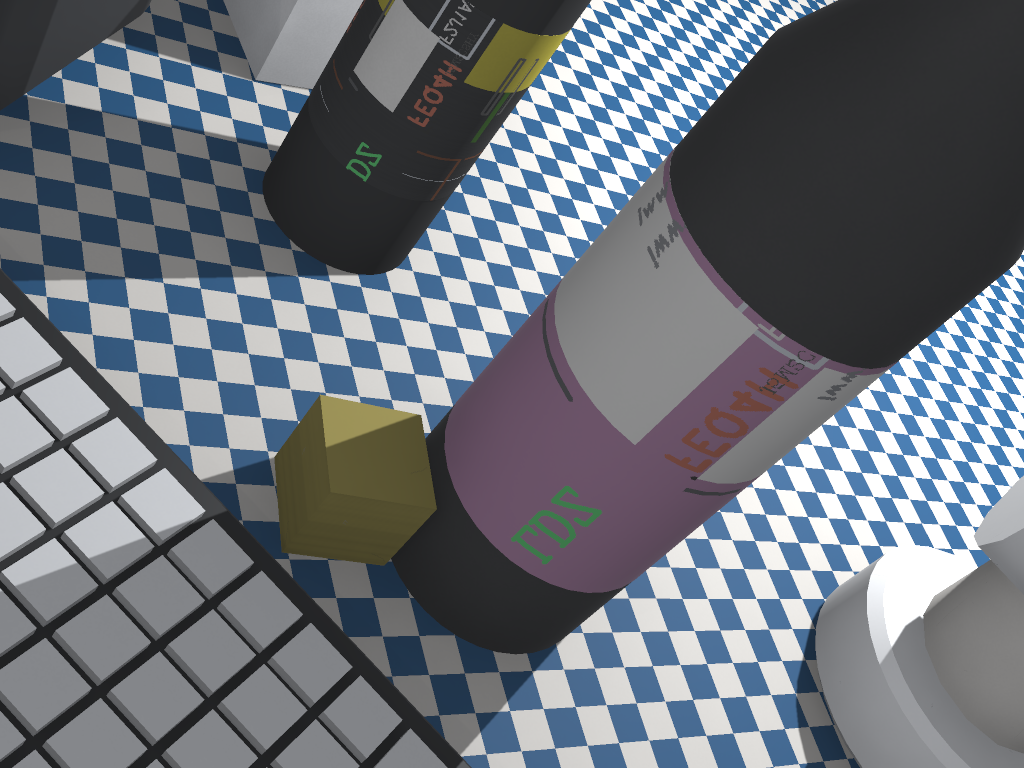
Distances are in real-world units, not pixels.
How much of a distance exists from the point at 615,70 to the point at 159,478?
1.315 ft

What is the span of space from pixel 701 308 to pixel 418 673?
0.143m

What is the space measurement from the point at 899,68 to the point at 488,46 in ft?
0.512

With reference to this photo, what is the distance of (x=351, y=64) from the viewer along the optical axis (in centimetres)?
40.0

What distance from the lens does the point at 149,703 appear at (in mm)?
292

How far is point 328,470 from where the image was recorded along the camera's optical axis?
1.122ft

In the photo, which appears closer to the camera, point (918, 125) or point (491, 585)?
point (918, 125)

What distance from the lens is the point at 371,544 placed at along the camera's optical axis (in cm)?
36.4

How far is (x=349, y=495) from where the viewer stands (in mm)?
341

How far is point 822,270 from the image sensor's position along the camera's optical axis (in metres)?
0.268

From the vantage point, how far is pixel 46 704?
279 mm

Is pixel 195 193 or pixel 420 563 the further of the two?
pixel 195 193

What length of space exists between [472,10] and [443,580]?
0.552 ft

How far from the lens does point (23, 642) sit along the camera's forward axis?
28.8 cm

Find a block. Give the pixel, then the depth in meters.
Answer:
[353,482], 0.344 meters

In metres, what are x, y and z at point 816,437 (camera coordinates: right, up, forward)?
(0.133, -0.023, 0.545)

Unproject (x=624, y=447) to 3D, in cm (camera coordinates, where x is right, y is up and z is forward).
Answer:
(2.8, -1.6, 31.3)

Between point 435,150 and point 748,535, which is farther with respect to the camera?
point 748,535
